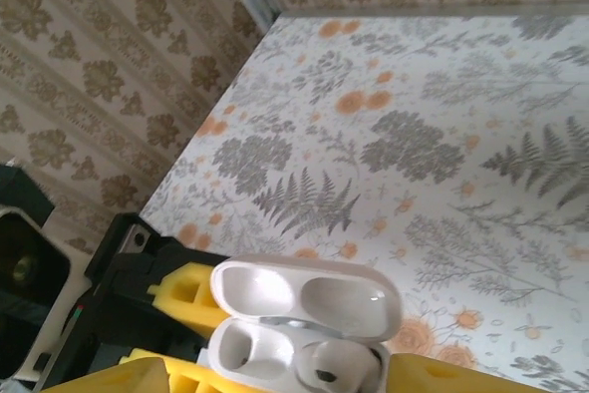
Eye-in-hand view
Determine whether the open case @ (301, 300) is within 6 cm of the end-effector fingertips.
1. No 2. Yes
2. Yes

